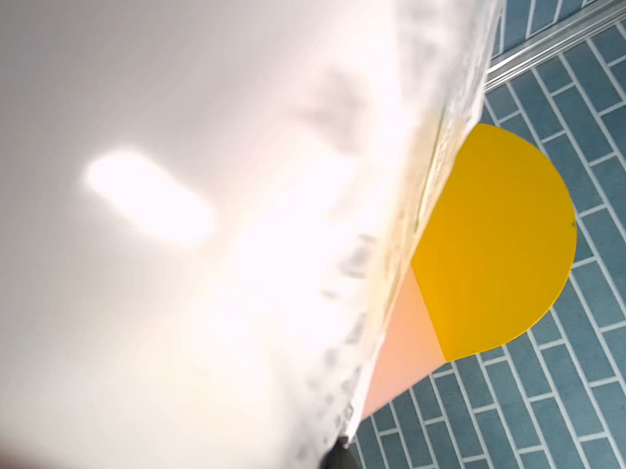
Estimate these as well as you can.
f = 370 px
measured depth of the surface at (619, 197): 53.5 cm.
the surface at (564, 455) ↔ the surface at (508, 392) distance: 10.1 cm.
camera depth of the surface at (508, 392): 55.6 cm.
depth of the surface at (456, 386): 58.8 cm.
the surface at (611, 175) z-depth: 54.4 cm.
